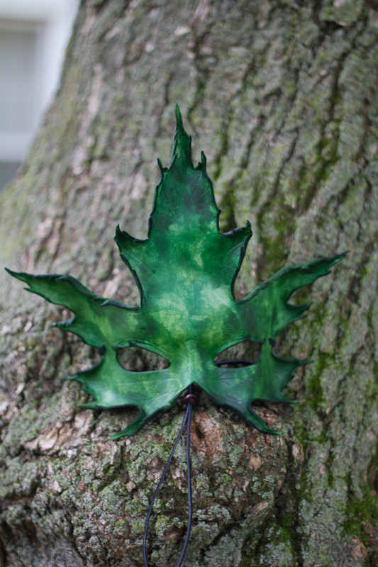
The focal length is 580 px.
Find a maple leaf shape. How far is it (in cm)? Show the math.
Position in the image: (184, 305)
Endpoints: (135, 432), (178, 109)
Apparent span = √((178 − 135)² + (432 − 109)²) = 326 px
True span ≈ 22.5 cm
Distance from the camera = focal length × true span ÷ apparent span = 580 × 22.5 ÷ 326 = 40.0 cm
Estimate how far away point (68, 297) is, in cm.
42.1
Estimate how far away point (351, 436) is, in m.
0.451
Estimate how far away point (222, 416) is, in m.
0.410
